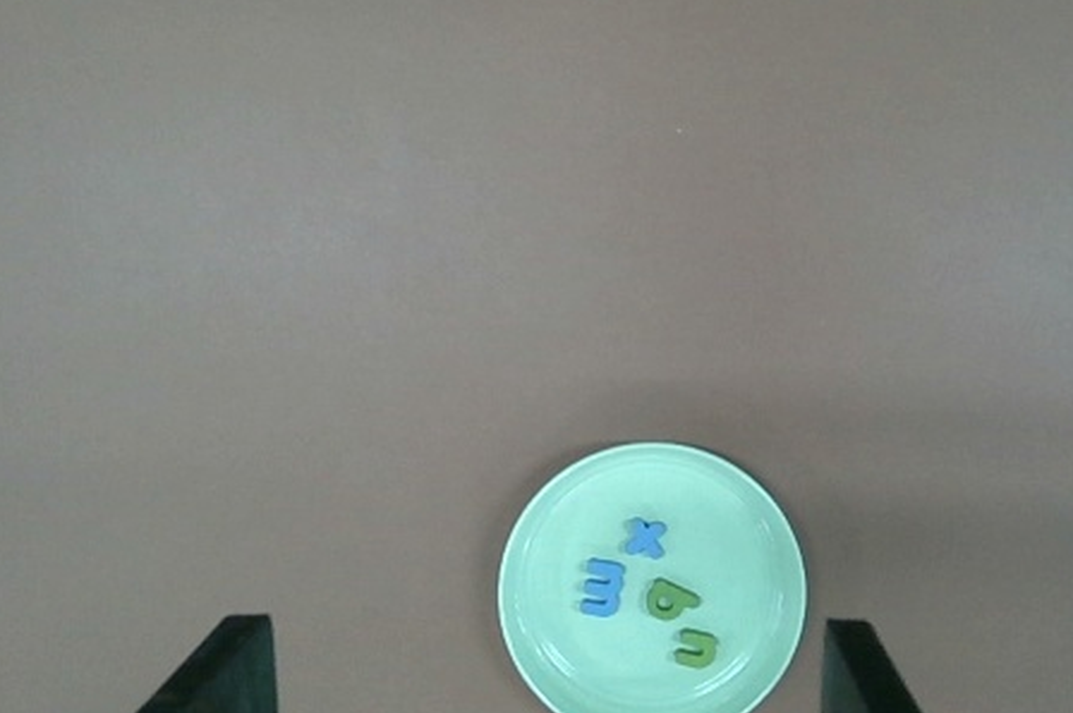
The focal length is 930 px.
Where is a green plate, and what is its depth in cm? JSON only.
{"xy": [599, 671], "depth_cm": 62.5}
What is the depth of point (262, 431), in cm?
62.4
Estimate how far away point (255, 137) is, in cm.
61.9
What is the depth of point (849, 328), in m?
0.63
